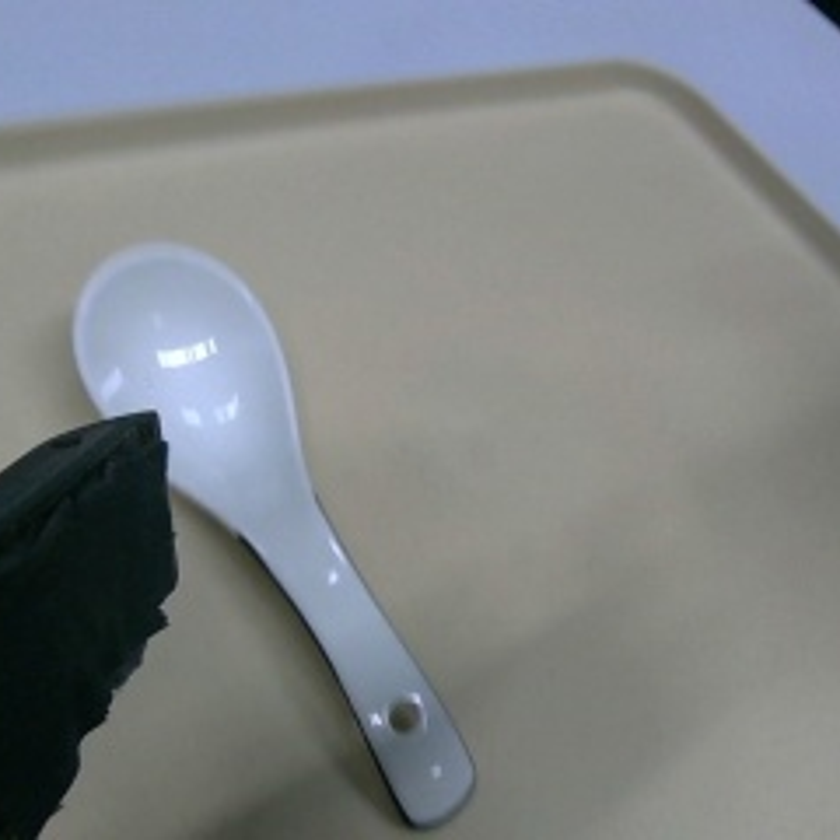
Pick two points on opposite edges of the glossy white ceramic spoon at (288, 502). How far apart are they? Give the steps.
Actual size: about 12.7 cm
Edge pixels: (106, 260), (454, 721)
Size in pixels = sqrt((454 - 106)^2 + (721 - 260)^2) = 578 px
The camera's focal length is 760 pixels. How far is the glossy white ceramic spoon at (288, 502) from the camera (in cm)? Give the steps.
Distance = focal length * actual size / size in pixels = 760 * 12.7 / 578 = 16.7 cm
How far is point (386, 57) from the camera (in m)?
0.29
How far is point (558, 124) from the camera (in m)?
0.30
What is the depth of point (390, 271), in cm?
22.9
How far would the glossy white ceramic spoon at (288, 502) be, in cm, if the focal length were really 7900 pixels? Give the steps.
Distance = focal length * actual size / size in pixels = 7900 * 12.7 / 578 = 173.6 cm
